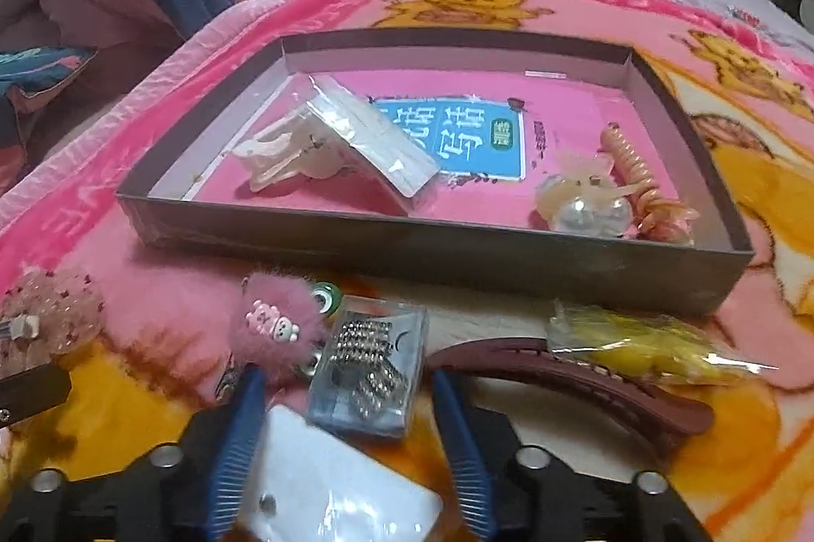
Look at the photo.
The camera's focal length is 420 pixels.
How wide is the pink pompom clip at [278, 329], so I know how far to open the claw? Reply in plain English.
Looks like 3.1 cm.
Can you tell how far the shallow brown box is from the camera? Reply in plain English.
It's 13.4 cm away.
